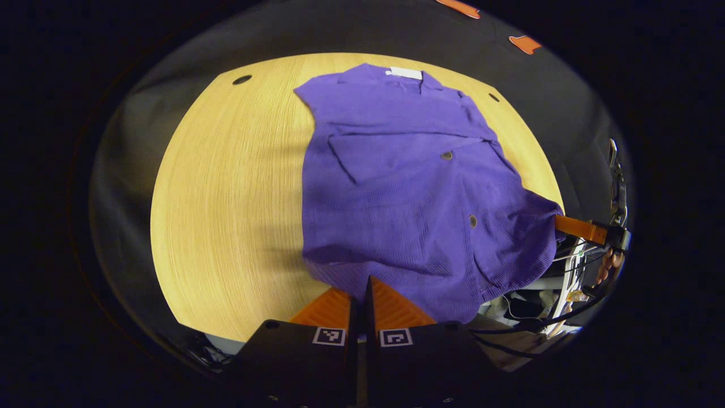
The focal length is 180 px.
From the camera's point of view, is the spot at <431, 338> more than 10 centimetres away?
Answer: no
